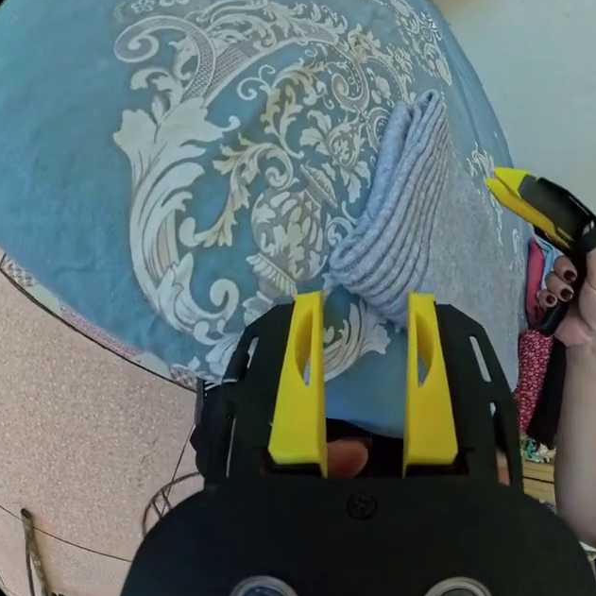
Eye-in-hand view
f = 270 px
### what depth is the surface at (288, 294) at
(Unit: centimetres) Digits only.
20.7

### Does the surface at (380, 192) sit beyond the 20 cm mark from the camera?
Yep

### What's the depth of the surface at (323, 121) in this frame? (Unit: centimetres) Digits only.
23.4

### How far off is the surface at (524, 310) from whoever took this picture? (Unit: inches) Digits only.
32.8

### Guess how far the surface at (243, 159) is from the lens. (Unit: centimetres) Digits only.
18.7

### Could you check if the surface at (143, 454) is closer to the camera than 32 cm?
Nope

